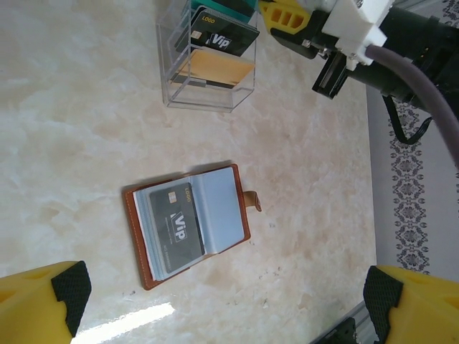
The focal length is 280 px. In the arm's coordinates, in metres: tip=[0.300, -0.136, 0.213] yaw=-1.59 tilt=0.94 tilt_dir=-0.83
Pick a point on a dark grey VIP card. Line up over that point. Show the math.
Dark grey VIP card: pixel (173, 203)
Spot straight below the gripper: (57, 237)
Offset right in the image: about 0.104 m
Offset up in the image: about 0.031 m
Image right, in the arm's axes = (cos(yaw), sin(yaw)) = (cos(-1.59), sin(-1.59)) = (-0.019, -1.000)
Image up, in the arm's axes = (-sin(yaw), cos(yaw)) = (1.000, -0.019)
Move = offset right * image right + offset up * image up = 0.104 * (-0.019, -1.000) + 0.031 * (1.000, -0.019) = (0.029, -0.105) m
New position = tip + move = (0.300, -0.136) + (0.029, -0.105) = (0.329, -0.241) m
Length of the move = sqrt(0.029^2 + (-0.105)^2) = 0.109 m
Lined up already (within 0.02 m)? 0.109 >= 0.02, so no
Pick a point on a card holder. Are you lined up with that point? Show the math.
Card holder: pixel (216, 211)
Spot straight below the gripper: (57, 237)
Offset right in the image: about 0.166 m
Offset up in the image: about 0.023 m
Image right, in the arm's axes = (cos(yaw), sin(yaw)) = (cos(-1.59), sin(-1.59)) = (-0.019, -1.000)
Image up, in the arm's axes = (-sin(yaw), cos(yaw)) = (1.000, -0.019)
Move = offset right * image right + offset up * image up = 0.166 * (-0.019, -1.000) + 0.023 * (1.000, -0.019) = (0.020, -0.166) m
New position = tip + move = (0.300, -0.136) + (0.020, -0.166) = (0.320, -0.302) m
Length of the move = sqrt(0.020^2 + (-0.166)^2) = 0.167 m
Lined up (within 0.02 m)? 0.167 >= 0.02, so no
